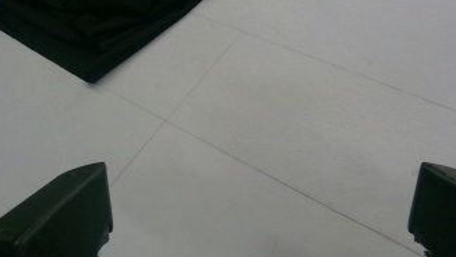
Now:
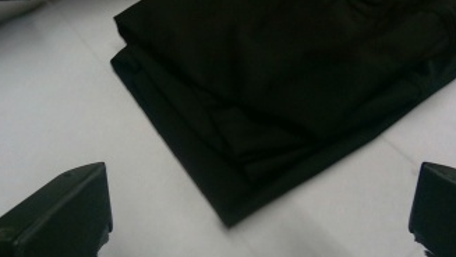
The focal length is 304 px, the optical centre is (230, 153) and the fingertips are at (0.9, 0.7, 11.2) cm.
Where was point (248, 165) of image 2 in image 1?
[101, 42]
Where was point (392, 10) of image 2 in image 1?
out of view
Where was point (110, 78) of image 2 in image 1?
out of view
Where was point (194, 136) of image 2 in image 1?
[60, 41]
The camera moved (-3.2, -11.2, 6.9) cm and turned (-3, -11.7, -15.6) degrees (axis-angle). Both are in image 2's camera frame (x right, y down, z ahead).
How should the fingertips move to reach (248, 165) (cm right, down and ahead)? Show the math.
Match in image 1: (101, 42)
Lens distortion: small
Corrected for the turn = (101, 42) rotated by (3, 11.7, 15.6) degrees = (201, 8)
Shift in y = 8 - 165 = -157 px
Pixels from centre = 8 - 153 = -145 px
Depth = (focal length × move down - pixels from centre × move ahead) / shift = (304 × (-11.2) - (-145) × 6.9) / (-157) = (-3404.8 - (-1000.5)) / (-157) = -2404.3 / (-157) = 15.3 cm
Right of the camera = (x - centre x) × depth / focal length = (248 - 230) × 15.3 / 304 = 0.9 cm
Down from the camera = (y - centre y) × depth / focal length = (165 - 153) × 15.3 / 304 = 0.6 cm
Offset = (right, down, depth) - fingertips = (0.9, 0.6, 15.3) - (0.9, 0.7, 11.2) = (0.0, -0.1, 4.1) cm
Between the fingers? no
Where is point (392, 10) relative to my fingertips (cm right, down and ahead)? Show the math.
Match in image 1: out of view, so can't triangulate
Depth ≈ 18.5 cm
Right of the camera = (x - centre x) × depth / focal length = (392 - 230) × 18.5 / 304 = 9.9 cm
Down from the camera = (y - centre y) × depth / focal length = (10 - 153) × 18.5 / 304 = -8.7 cm
Offset = (right, down, depth) - fingertips = (9.9, -8.7, 18.5) - (0.9, 0.7, 11.2) = (9.0, -9.4, 7.3) cm
Between the fingers? no
